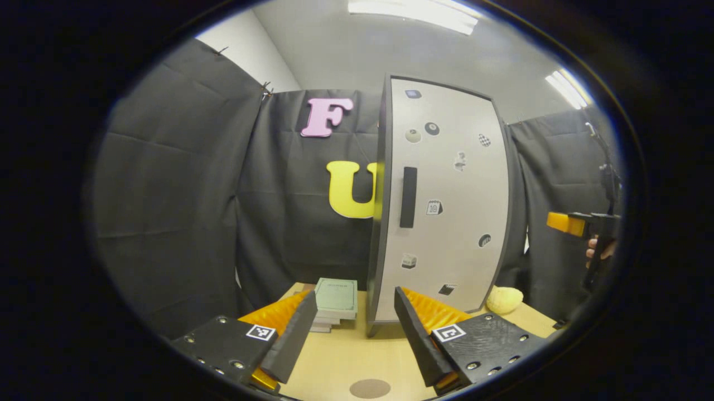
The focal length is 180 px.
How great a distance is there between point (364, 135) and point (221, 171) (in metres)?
0.837

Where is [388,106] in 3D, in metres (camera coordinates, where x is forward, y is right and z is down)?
(0.396, 0.086, -0.287)

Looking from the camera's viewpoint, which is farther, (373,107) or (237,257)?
(373,107)

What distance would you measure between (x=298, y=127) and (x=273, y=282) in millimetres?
1056

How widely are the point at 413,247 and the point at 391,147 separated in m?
0.275

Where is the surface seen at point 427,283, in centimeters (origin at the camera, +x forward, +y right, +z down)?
(39.8, 18.9, 23.9)

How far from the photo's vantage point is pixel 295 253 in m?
0.891

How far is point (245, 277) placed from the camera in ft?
2.747

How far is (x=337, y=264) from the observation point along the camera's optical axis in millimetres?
894

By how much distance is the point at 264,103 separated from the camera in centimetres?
94.3

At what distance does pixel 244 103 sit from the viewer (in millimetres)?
803

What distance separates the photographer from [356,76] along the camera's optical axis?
5.703ft

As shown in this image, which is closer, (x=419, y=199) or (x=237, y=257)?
(x=419, y=199)

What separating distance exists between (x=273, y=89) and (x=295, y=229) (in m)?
1.230

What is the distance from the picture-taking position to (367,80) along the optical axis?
1.745m

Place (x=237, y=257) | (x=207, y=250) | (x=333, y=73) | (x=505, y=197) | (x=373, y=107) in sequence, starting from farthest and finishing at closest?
1. (x=333, y=73)
2. (x=373, y=107)
3. (x=237, y=257)
4. (x=207, y=250)
5. (x=505, y=197)

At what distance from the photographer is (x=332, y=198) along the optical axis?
90.7cm

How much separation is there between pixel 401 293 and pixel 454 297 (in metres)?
0.432

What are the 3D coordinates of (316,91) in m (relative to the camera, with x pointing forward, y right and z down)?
(1.005, -0.280, -0.904)

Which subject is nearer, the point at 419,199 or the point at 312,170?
the point at 419,199

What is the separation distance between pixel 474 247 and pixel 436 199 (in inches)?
7.72

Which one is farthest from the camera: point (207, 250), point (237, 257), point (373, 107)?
point (373, 107)

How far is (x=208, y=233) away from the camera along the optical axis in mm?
641
